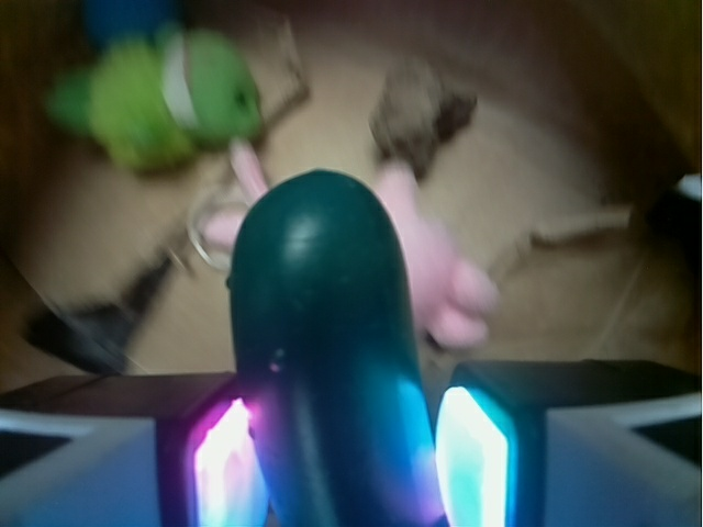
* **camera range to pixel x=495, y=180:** 139 millimetres.
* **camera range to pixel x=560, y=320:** 131 millimetres.
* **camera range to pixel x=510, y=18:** 121 millimetres.
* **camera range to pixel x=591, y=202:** 132 millimetres.
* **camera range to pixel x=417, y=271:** 106 millimetres.
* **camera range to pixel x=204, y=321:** 145 millimetres.
